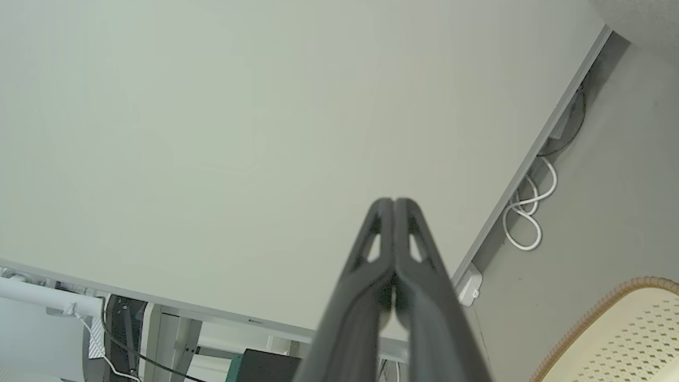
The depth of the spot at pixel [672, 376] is 426 mm.
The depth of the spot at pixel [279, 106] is 736 mm.
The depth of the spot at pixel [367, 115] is 738 mm.
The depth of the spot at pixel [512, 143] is 755 mm.
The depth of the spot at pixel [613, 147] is 637 mm.
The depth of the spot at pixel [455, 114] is 729 mm.
